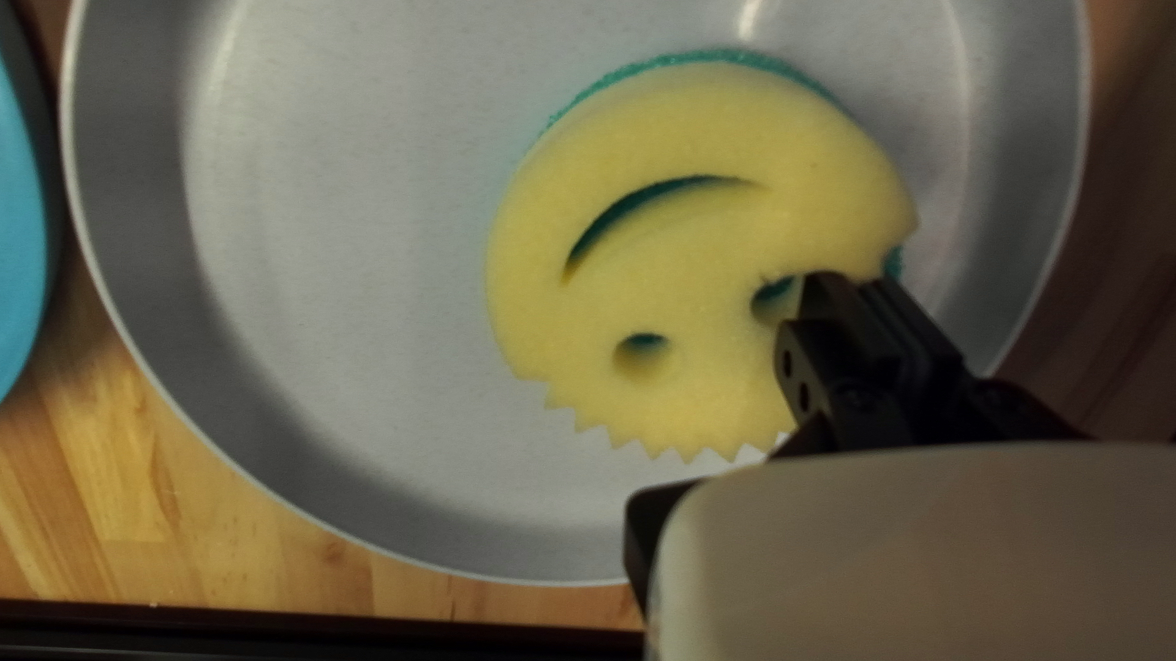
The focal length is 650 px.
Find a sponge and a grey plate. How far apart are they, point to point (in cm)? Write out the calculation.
Sponge: pixel (661, 262), depth: about 14.6 cm
Grey plate: pixel (343, 281), depth: about 19.5 cm
Gap across the image: about 8.9 cm
Depth gap = 19.5 - 14.6 = 4.9 cm
Straight-line distance = sqrt(gap across the image^2 + depth gap^2) = sqrt(8.9^2 + 4.9^2) = 10.2 cm
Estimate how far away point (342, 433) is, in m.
0.225
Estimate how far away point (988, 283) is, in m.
0.186
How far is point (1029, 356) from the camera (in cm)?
21.9
